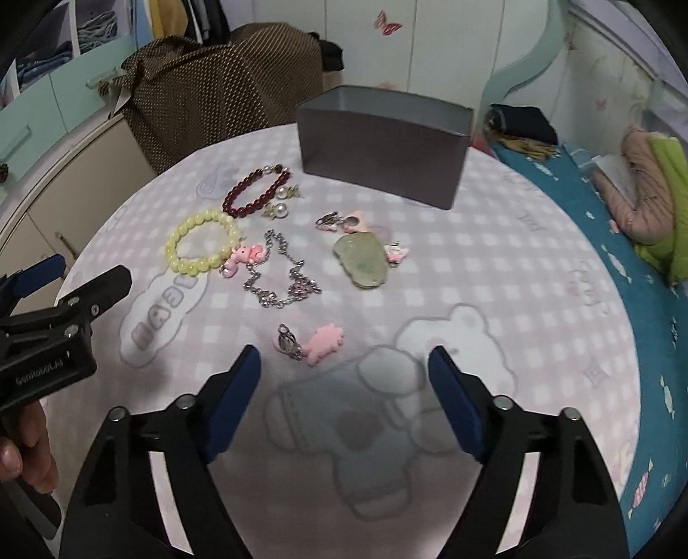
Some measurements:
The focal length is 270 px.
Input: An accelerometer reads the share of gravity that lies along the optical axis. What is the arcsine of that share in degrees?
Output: 54
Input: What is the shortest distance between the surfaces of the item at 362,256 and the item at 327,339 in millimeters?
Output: 29
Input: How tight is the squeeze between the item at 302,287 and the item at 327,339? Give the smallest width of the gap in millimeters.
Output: 13
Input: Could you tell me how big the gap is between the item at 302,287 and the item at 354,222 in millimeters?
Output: 39
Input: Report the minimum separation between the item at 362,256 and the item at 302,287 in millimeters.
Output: 19
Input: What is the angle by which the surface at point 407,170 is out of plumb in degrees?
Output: 1
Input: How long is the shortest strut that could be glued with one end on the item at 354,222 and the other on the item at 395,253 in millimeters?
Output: 20
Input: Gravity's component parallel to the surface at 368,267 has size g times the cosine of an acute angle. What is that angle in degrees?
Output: 84
